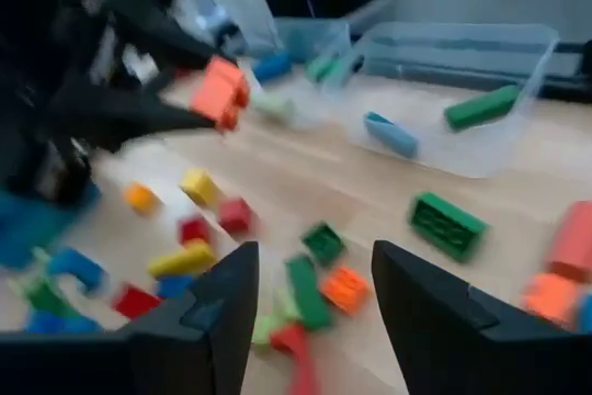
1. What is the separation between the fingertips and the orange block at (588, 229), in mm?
266 millimeters.
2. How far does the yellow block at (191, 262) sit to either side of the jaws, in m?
0.128 meters left, approximately.
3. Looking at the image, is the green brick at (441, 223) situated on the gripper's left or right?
Hmm, right.
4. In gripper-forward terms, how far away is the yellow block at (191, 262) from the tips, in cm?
Still 26.6 centimeters.
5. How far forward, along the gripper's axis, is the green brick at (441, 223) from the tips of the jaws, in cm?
19.7 centimeters forward.
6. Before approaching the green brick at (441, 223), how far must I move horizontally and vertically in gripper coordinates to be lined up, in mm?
You'd move 125 millimeters right and 78 millimeters down.
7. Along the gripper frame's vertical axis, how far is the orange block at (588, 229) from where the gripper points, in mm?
Move 60 millimeters down.
